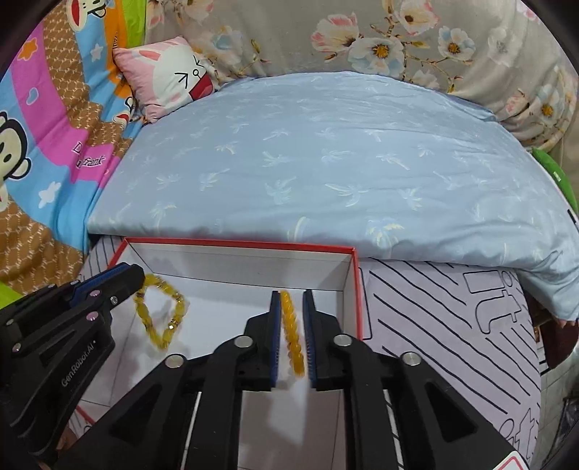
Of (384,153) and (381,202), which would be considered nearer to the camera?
(381,202)

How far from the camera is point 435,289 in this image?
196 millimetres

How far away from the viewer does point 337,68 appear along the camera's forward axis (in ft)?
2.213

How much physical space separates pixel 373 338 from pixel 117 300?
0.647ft

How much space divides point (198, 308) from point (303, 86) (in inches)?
28.97

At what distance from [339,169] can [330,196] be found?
0.200 feet

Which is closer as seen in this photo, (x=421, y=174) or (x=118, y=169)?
(x=421, y=174)

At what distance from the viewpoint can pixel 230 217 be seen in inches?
9.36

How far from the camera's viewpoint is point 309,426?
0.133 meters

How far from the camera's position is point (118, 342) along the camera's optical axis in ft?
0.550

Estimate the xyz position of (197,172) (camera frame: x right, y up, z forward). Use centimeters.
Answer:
(-14.0, 10.6, 30.4)

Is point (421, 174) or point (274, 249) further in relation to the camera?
point (421, 174)

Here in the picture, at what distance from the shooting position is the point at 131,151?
1.366 ft

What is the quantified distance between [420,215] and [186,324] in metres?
0.272

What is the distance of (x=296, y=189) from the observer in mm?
261

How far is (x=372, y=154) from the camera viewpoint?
1.016 feet

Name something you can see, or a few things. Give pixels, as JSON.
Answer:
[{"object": "amber beaded bracelet", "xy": [293, 333]}]

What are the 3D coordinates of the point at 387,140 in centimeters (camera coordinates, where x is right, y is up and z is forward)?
(17.3, 18.3, 34.3)
